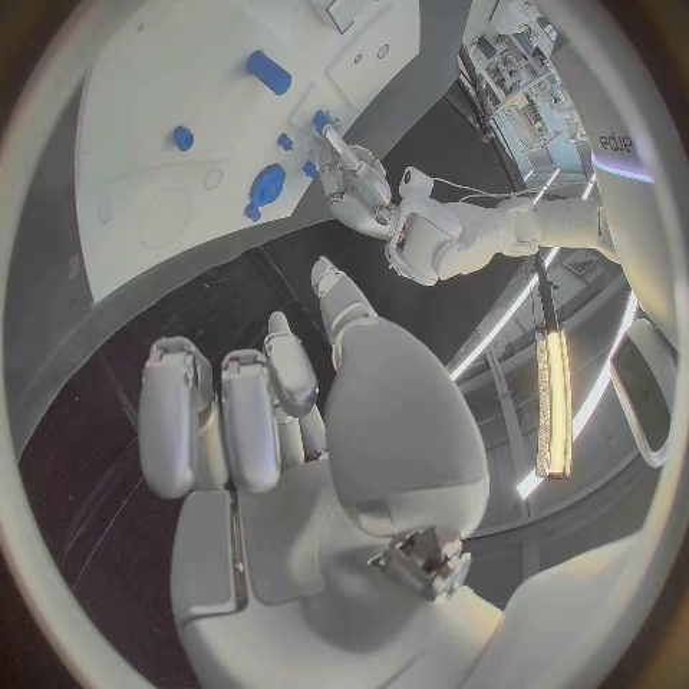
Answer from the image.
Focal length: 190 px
<question>Which one is more in the foreground, point [431, 310] or point [246, 240]?</question>
<answer>point [246, 240]</answer>
<question>In this picture, how far from the camera is point [277, 158] in inches? Number only.</question>
<answer>8.9</answer>
<question>Compared with point [310, 335], is point [260, 171] closer to the camera? Return a boolean.</question>
<answer>true</answer>
<question>how far past point [213, 152] is point [183, 282], depth-wise
(in inches) Number only.</question>
<answer>4.8</answer>
